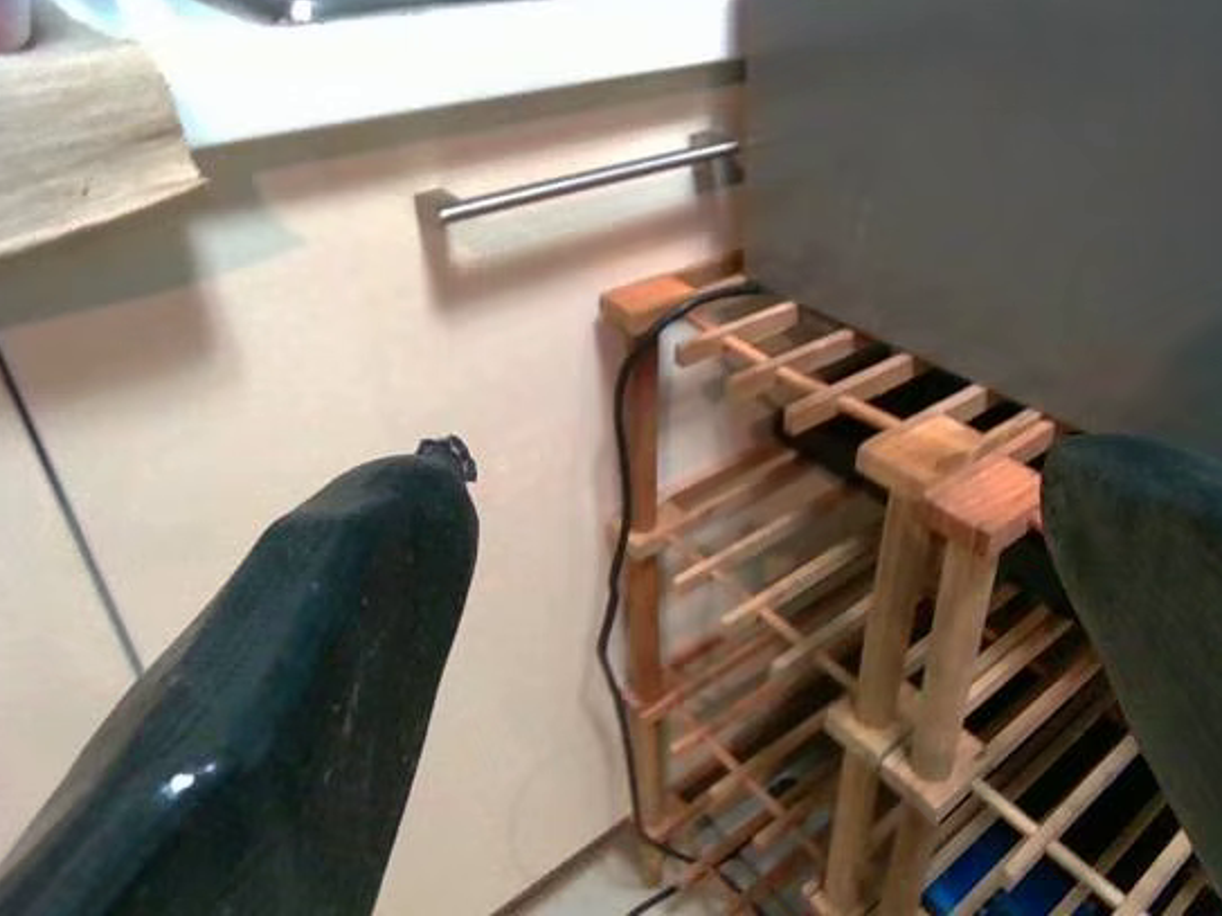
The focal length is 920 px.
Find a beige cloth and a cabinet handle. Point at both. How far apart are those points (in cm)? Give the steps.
Beige cloth: at (70, 122), depth ≈ 33.4 cm
Cabinet handle: at (442, 208), depth ≈ 45.6 cm
Offset across the image ≈ 10.4 cm
Depth offset = 45.6 − 33.4 = 12.2 cm
Straight-line distance = √(offset across the image² + depth offset²) = √(10.4² + 12.2²) = 16.0 cm
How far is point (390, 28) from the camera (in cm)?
42.7
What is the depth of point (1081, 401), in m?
0.417
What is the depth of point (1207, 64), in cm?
33.0
